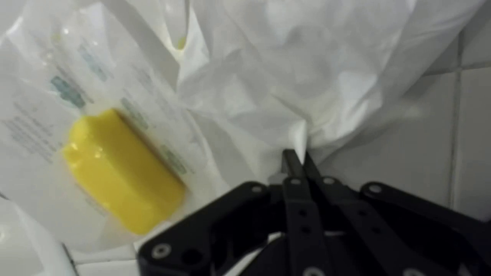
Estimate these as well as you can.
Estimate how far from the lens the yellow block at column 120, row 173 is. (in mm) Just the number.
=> 157
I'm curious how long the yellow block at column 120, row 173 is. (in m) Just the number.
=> 0.074
